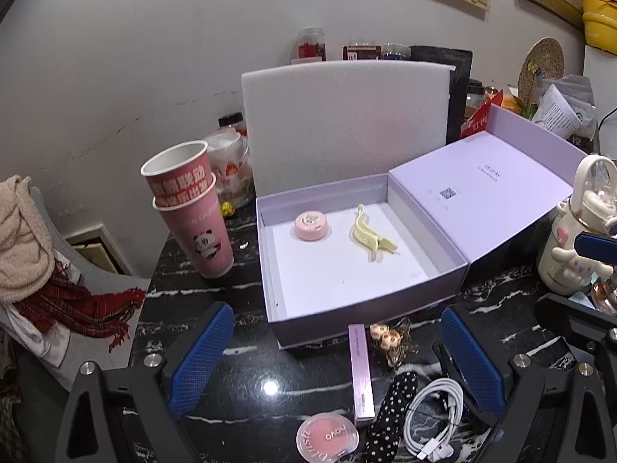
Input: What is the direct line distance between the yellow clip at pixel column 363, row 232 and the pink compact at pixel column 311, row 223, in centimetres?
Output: 7.8
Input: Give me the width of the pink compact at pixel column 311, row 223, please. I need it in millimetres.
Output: 48
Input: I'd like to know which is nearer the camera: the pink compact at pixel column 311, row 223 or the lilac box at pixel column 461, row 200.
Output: lilac box
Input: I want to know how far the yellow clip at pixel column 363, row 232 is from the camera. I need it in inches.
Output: 14.4
